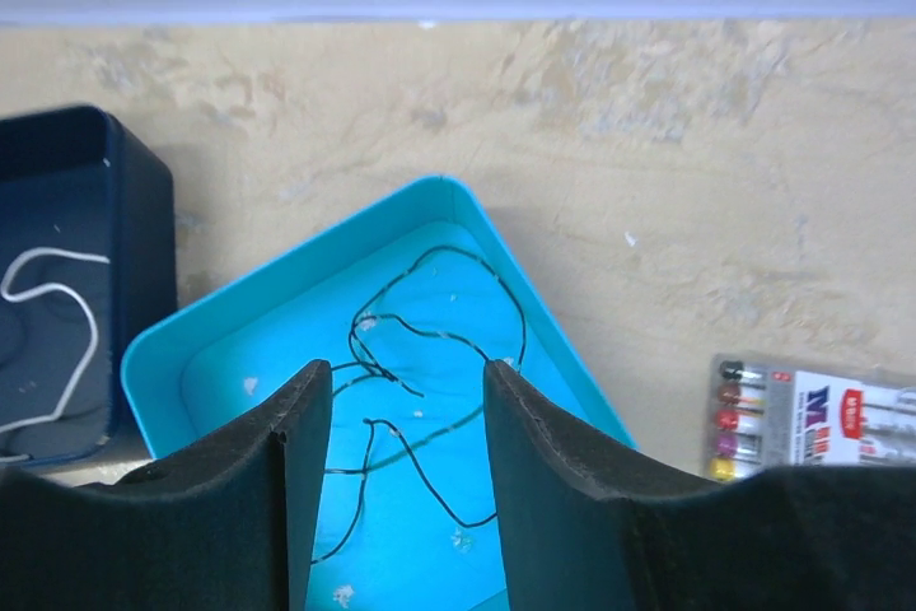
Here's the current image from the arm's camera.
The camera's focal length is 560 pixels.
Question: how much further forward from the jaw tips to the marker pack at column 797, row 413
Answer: 4.4 centimeters

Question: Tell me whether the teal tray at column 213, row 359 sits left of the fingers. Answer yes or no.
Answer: Yes

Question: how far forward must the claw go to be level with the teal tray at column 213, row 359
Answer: 8.9 centimeters

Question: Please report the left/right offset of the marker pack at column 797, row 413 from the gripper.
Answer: Right by 18.5 centimeters

